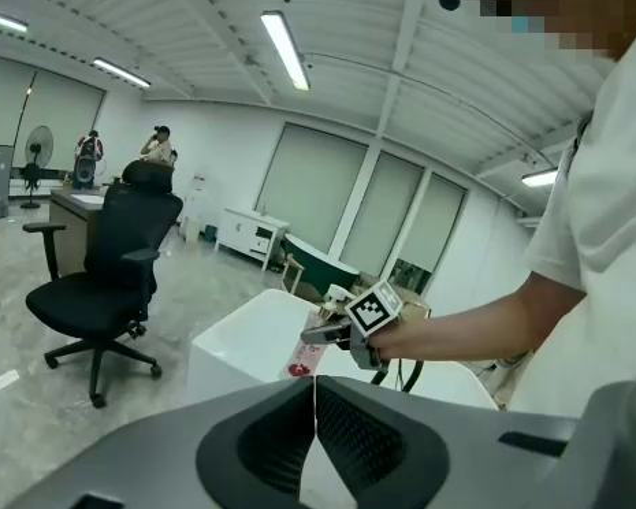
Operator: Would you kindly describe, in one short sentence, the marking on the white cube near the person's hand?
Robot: It has a black and white square marker pattern on it.
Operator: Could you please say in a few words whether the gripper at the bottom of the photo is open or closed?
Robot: It is closed.
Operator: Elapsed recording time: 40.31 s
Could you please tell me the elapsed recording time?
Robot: 40.31 s
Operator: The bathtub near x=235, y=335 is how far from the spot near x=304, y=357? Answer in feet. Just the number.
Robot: 1.3
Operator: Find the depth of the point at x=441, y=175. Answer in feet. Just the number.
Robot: 10.1
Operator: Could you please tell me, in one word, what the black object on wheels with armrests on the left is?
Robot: Chair
